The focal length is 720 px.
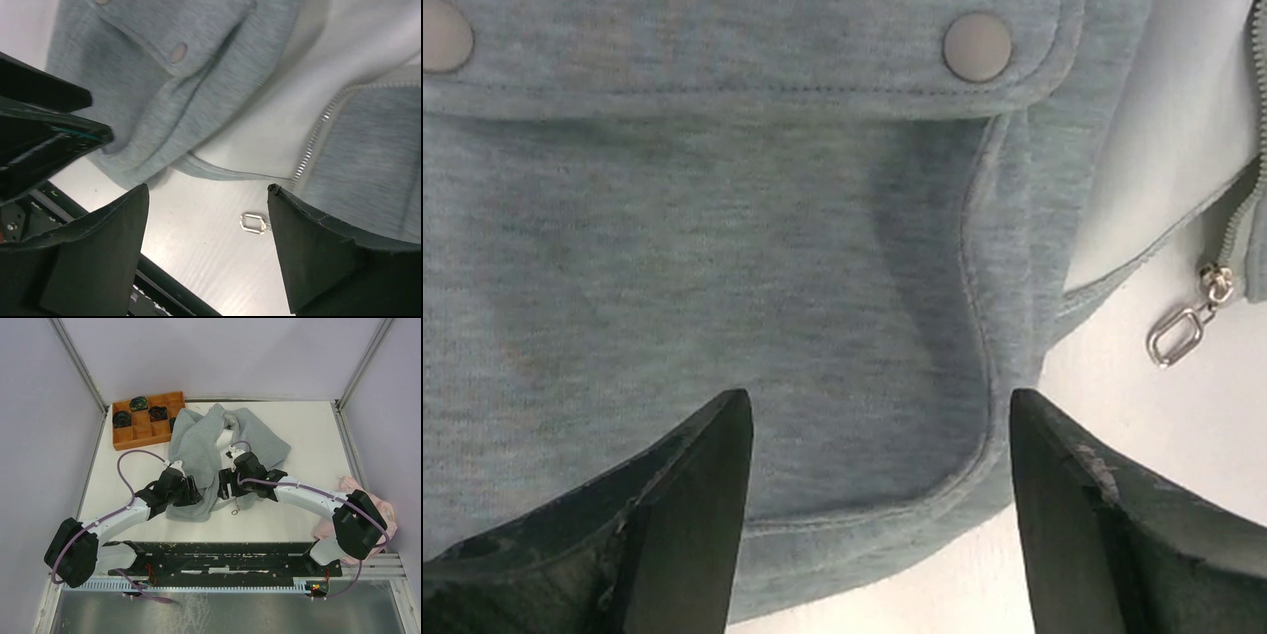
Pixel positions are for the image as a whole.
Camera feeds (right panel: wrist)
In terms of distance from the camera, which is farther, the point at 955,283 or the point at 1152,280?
the point at 1152,280

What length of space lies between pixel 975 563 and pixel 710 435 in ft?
0.54

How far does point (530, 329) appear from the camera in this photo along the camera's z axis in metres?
0.17

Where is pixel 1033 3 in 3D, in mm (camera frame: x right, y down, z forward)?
(44, -73, 163)

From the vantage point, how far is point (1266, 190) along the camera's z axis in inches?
9.41

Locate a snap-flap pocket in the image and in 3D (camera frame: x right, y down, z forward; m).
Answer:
(658, 333), at (-0.047, 0.004, 0.188)

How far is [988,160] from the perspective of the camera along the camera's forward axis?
177 mm

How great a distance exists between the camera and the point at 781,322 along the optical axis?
199mm

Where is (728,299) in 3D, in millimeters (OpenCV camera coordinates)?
(-31, -5, 193)

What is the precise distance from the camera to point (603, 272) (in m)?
0.18

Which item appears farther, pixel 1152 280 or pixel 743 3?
pixel 1152 280

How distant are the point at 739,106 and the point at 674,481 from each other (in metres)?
0.10

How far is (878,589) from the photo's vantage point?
23.4cm

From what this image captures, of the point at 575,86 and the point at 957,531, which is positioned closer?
the point at 575,86

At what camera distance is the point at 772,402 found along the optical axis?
0.20m

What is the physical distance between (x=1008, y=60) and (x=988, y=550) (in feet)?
0.54

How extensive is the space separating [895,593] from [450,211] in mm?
171

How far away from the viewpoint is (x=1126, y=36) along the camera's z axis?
17.7cm
